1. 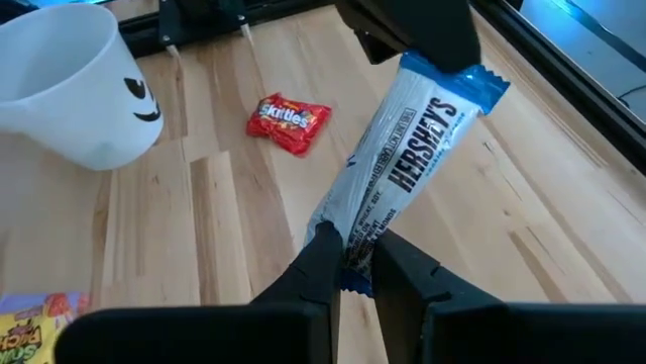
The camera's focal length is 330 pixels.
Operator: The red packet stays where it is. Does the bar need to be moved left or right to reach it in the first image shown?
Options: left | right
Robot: left
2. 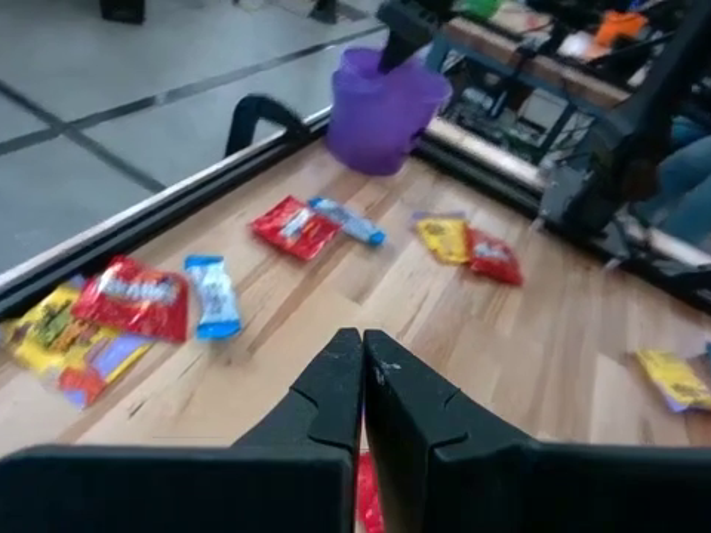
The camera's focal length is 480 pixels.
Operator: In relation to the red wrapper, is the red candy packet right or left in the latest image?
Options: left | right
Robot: right
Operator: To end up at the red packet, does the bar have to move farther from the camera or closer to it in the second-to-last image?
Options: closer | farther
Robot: farther
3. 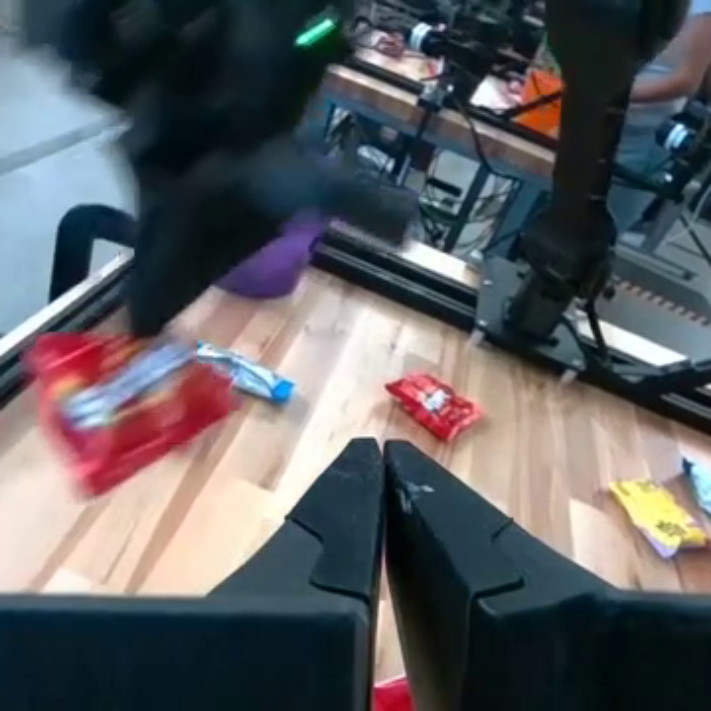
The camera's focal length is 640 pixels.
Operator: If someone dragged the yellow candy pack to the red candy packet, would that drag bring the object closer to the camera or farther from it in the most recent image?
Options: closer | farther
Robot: closer
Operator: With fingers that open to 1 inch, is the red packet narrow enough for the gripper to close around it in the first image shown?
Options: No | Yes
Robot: No
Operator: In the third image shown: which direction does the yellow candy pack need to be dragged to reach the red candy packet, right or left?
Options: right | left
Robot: left
